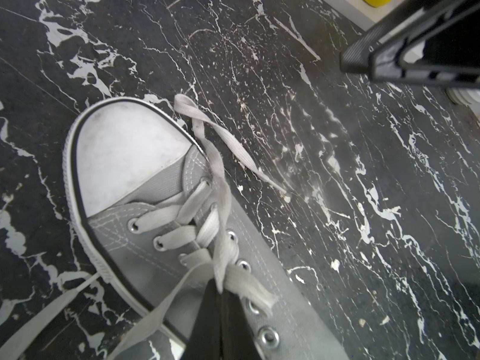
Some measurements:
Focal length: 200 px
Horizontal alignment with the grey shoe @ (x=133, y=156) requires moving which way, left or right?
Left, that's it.

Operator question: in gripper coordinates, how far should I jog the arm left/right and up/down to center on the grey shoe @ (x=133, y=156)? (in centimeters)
You'd move 4.9 centimeters to the left and 4.7 centimeters up.

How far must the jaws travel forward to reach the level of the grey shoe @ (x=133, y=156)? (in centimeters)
Approximately 4.1 centimeters.

